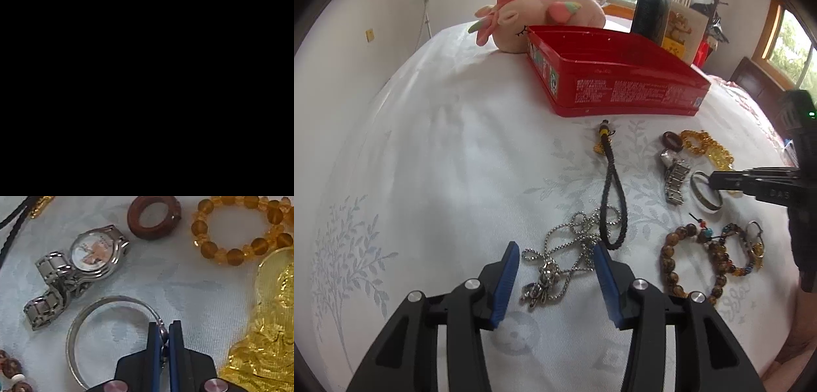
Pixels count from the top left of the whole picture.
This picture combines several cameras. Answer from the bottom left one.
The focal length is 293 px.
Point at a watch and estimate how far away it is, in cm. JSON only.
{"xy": [77, 273], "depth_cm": 14.7}
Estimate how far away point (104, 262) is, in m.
0.147
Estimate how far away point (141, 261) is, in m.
0.150
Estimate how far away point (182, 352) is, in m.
0.097
